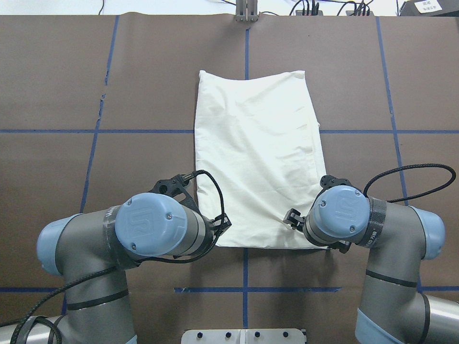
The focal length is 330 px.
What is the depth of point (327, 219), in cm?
48.6
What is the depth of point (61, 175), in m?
0.852
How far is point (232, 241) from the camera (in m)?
0.738
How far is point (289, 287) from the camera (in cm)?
76.0
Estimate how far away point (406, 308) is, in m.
0.482
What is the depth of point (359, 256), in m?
0.786
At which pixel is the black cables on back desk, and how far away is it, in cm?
(307, 5), 113.8 cm
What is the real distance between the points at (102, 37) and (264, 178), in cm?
65.9
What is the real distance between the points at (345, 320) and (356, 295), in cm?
6.2
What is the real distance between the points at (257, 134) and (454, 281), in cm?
58.3
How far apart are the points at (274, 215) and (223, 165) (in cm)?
18.6
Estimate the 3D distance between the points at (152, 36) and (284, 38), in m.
0.403
